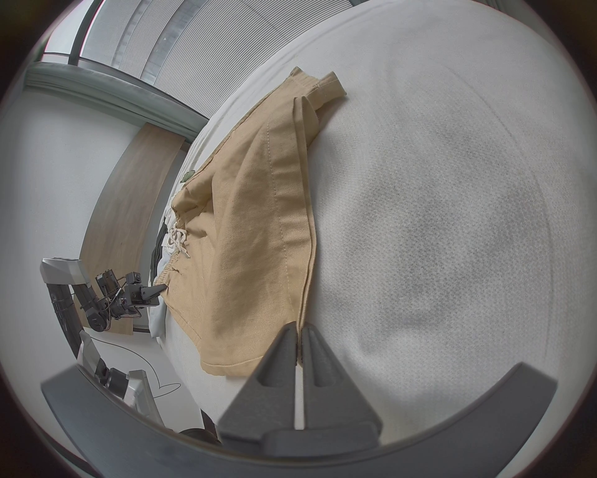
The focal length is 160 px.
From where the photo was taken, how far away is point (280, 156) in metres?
0.093

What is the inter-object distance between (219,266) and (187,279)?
0.250 metres

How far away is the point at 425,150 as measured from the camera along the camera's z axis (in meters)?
0.068

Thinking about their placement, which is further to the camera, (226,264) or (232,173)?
(232,173)

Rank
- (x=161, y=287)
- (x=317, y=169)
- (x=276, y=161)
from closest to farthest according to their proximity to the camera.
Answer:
1. (x=276, y=161)
2. (x=317, y=169)
3. (x=161, y=287)

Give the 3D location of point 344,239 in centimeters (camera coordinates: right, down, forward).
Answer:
(2.8, 0.0, 9.2)

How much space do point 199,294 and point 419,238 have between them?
27.5 cm

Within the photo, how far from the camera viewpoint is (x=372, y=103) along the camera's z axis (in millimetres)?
97

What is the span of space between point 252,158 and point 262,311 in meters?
0.100

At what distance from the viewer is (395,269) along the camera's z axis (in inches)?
2.76

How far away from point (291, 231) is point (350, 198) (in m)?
0.042

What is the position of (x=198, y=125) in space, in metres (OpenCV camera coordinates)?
(-0.802, -0.928, 0.996)

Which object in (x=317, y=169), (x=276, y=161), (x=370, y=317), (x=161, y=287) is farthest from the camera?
(x=161, y=287)

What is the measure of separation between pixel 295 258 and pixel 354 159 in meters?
0.077

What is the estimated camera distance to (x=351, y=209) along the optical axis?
9.2 centimetres

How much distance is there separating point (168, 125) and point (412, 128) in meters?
1.617

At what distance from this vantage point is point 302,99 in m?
0.090

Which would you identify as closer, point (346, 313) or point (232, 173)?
point (346, 313)

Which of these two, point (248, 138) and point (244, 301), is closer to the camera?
point (244, 301)

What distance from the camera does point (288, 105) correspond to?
0.292 feet

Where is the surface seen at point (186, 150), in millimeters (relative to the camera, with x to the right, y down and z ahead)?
(-964, -775, 1110)

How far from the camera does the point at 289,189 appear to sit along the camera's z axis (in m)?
0.097

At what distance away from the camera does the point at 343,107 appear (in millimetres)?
114
